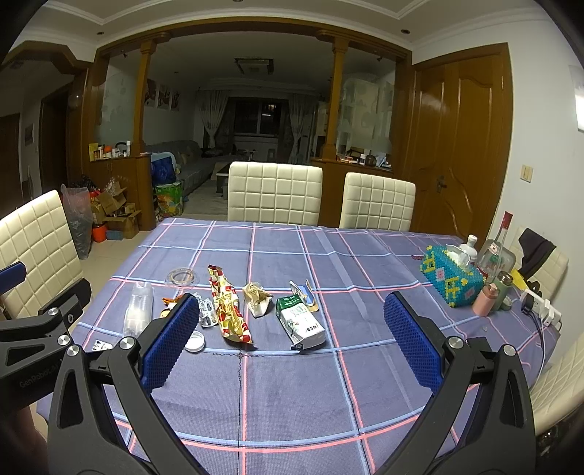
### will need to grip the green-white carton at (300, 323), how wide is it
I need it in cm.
Roughly 5.3 centimeters.

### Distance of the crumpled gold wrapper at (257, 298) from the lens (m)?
Roughly 0.418 meters.

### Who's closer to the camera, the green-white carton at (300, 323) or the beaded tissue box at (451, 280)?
The green-white carton.

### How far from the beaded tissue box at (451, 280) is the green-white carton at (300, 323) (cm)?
Roughly 42.1 centimeters.

